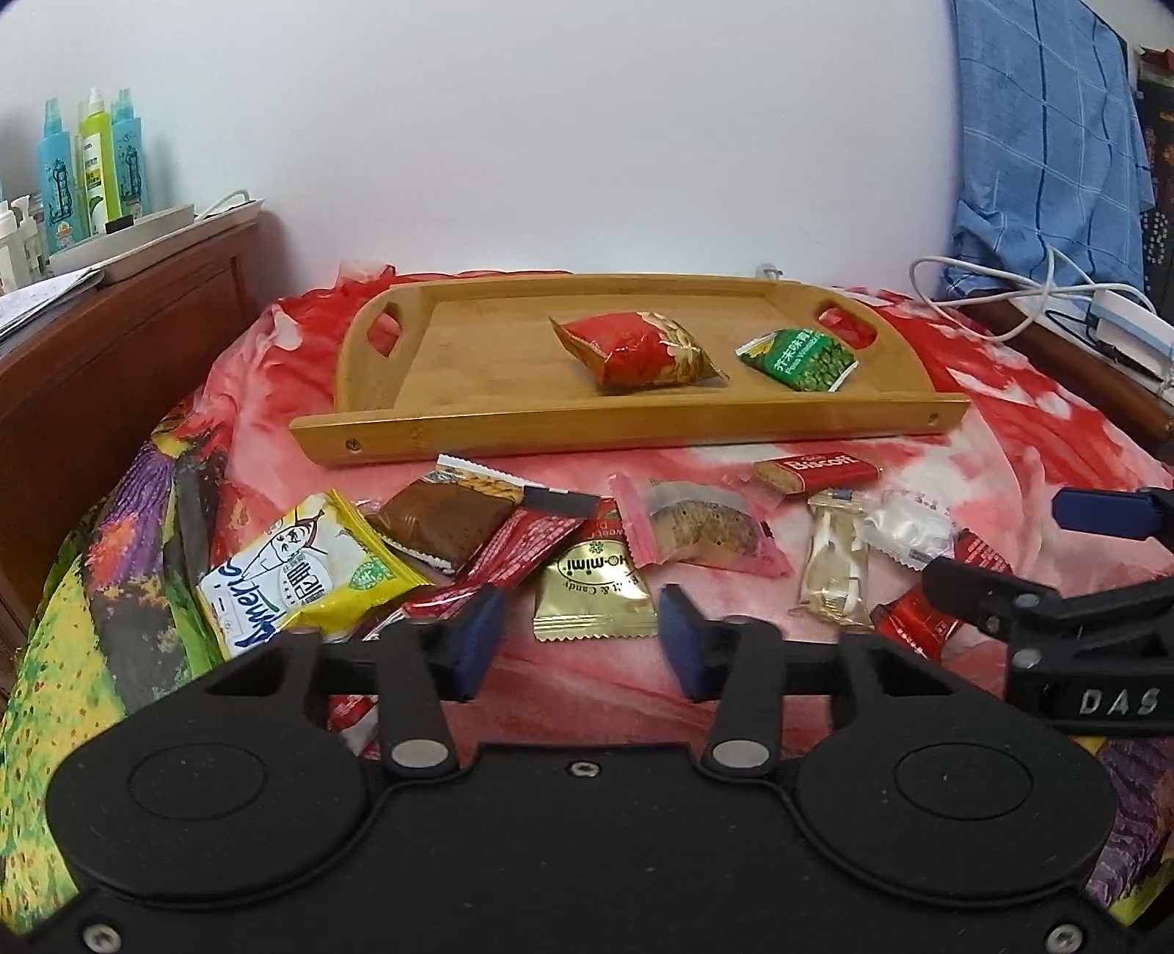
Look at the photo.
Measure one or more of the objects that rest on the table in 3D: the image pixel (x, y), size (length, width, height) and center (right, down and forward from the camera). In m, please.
1. pink candy wrapper: [664, 522], [0.065, 0.035, 0.022], [0.044, 0.018, 0.203] m

